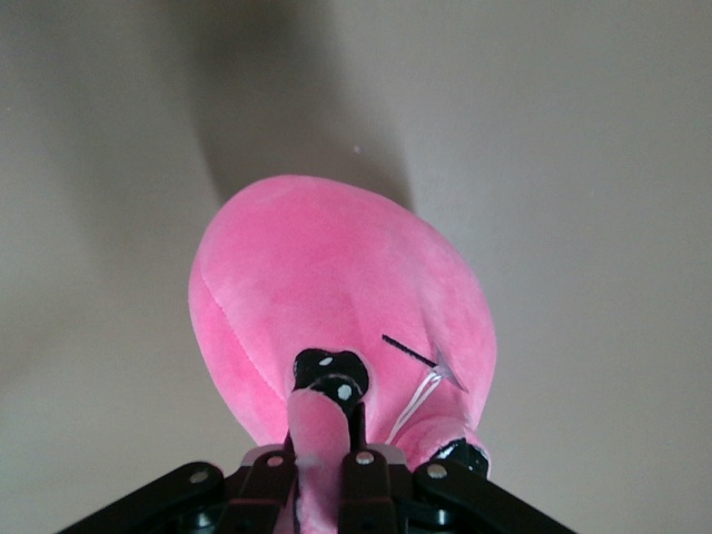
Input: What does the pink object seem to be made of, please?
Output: Soft plush fabric
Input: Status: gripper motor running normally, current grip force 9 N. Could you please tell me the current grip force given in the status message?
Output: The current grip force is 9 N.
Input: What distance separates the black-and-white eye located at (330, 373) from the camera (centimetres)? Roughly is fine.
Output: approximately 15 cm
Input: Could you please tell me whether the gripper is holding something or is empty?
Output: The gripper appears to be holding part of a pink plush toy.
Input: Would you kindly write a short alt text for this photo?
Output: A pink plush toy with black-and-white eyes at the tips of a black gripper, against a plain greyish surface.
